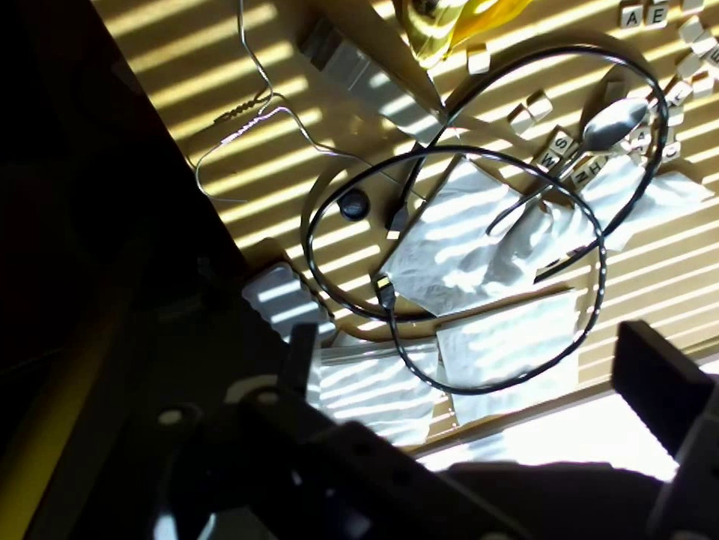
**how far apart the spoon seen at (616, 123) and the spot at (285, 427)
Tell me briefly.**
approx 0.513 metres

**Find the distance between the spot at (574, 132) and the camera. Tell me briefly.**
Looks like 0.527 metres.

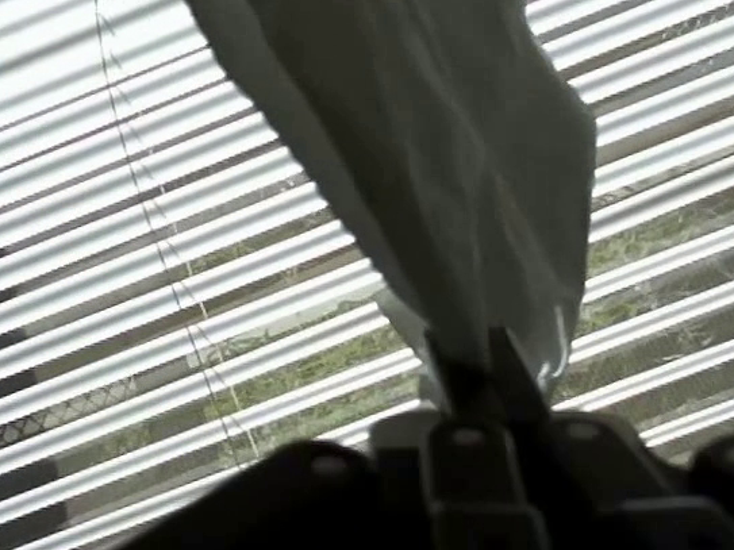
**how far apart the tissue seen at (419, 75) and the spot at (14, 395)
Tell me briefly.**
approx 0.345 metres

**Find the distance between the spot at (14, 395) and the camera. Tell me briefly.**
Looks like 0.444 metres.

